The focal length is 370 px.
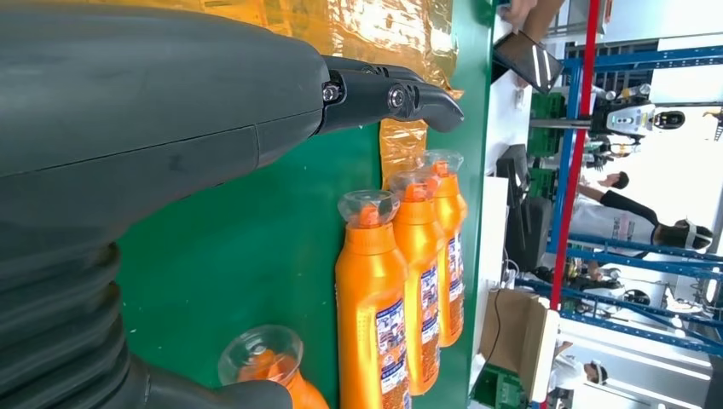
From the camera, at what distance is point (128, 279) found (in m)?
0.209
